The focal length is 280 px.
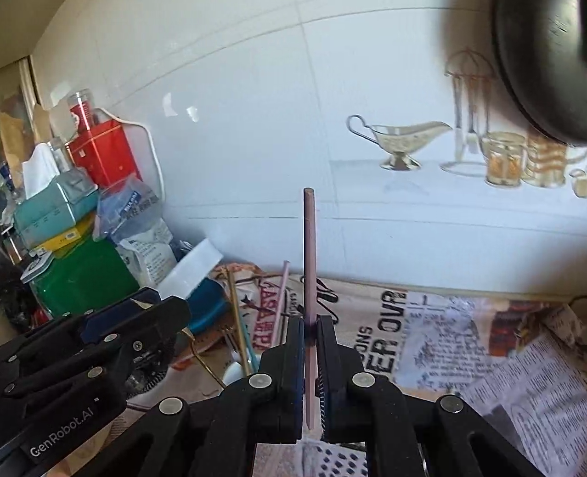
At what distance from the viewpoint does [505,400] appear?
0.26 metres

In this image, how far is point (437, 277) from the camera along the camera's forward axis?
41.7cm

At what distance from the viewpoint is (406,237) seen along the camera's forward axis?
0.40 m

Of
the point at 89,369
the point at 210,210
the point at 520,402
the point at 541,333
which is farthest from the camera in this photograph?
the point at 210,210

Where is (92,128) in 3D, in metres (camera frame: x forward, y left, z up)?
(0.424, 0.396, 0.223)

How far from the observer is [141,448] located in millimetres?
48

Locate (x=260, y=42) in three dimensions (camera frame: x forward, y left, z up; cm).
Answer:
(31.3, 4.6, 26.3)

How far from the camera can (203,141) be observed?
443mm

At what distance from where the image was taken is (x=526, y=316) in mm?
361

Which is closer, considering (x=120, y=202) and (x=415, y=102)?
(x=415, y=102)

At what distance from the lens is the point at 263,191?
459 millimetres

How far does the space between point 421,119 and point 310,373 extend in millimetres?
312

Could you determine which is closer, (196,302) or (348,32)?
(348,32)

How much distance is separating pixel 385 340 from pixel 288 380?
0.39 meters

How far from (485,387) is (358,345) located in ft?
0.72

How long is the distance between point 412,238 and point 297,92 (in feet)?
0.87

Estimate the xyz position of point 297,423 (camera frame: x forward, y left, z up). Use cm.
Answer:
(6.3, -0.1, -4.9)

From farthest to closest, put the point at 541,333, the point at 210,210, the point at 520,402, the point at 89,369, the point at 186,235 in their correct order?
the point at 186,235
the point at 210,210
the point at 541,333
the point at 520,402
the point at 89,369

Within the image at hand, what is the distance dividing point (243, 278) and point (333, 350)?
47.0 centimetres

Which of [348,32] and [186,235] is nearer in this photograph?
[348,32]

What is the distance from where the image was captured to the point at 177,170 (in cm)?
50.3

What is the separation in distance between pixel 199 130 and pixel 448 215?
410 mm

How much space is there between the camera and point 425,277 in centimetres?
42.7
